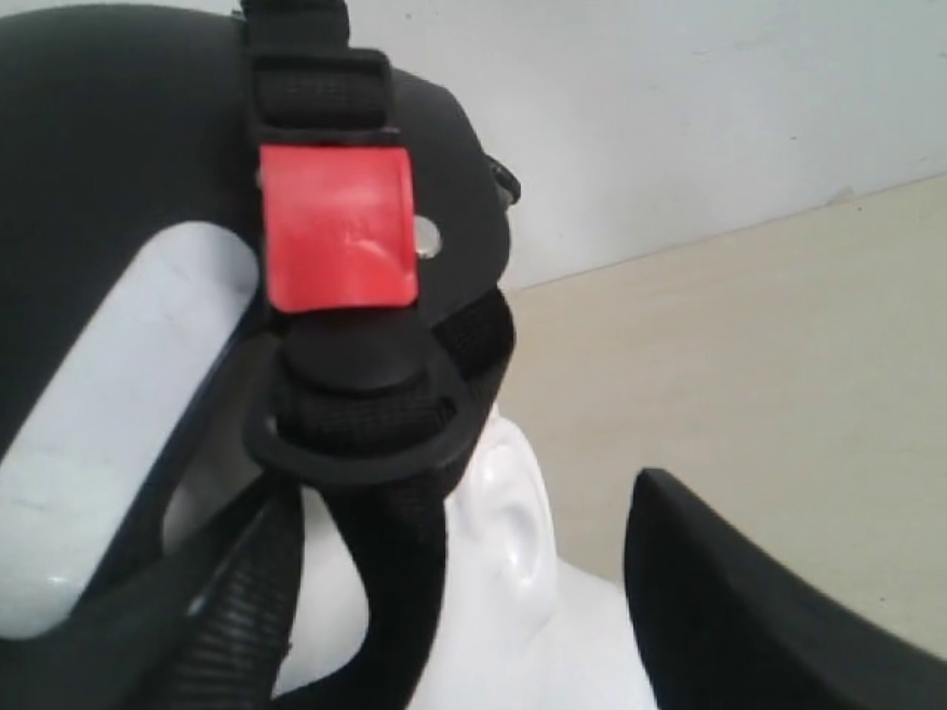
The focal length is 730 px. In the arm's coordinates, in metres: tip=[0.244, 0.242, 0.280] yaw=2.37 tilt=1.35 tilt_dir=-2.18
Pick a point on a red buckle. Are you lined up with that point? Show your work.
Red buckle: pixel (333, 221)
Going straight down, the gripper lands at: (467, 516)
Gap right in the image ≈ 0.012 m (measured parallel to the ground, though from here the point appears left of the landing spot)
Gap up in the image ≈ 0.015 m
Image right, in the arm's axes = (cos(yaw), sin(yaw)) = (cos(2.37), sin(2.37)) = (-0.717, 0.697)
Image up, in the arm's axes = (-sin(yaw), cos(yaw)) = (-0.697, -0.717)
Move = gap right × image right + gap up × image up = 0.012 × (-0.717, 0.697) + 0.015 × (-0.697, -0.717) = (-0.019, -0.002) m
New position = tip + move = (0.244, 0.242) + (-0.019, -0.002) = (0.225, 0.240) m
Length of the move = √((-0.019)² + (-0.002)²) = 0.019 m
Lined up (within 0.02 m)? 0.019 < 0.02, so yes
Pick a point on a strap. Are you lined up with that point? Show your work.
Strap: pixel (386, 546)
Going straight down, the gripper lands at: (467, 516)
Gap right in the image ≈ -0.005 m
Gap up in the image ≈ -0.011 m
Image right, in the arm's axes = (cos(yaw), sin(yaw)) = (cos(2.37), sin(2.37)) = (-0.717, 0.697)
Image up, in the arm's axes = (-sin(yaw), cos(yaw)) = (-0.697, -0.717)
Move = gap right × image right + gap up × image up = -0.005 × (-0.717, 0.697) + (-0.011) × (-0.697, -0.717) = (0.011, 0.004) m
New position = tip + move = (0.244, 0.242) + (0.011, 0.004) = (0.255, 0.246) m
Length of the move = √(0.011² + 0.004²) = 0.012 m
Lined up (within 0.02 m)? 0.012 < 0.02, so yes
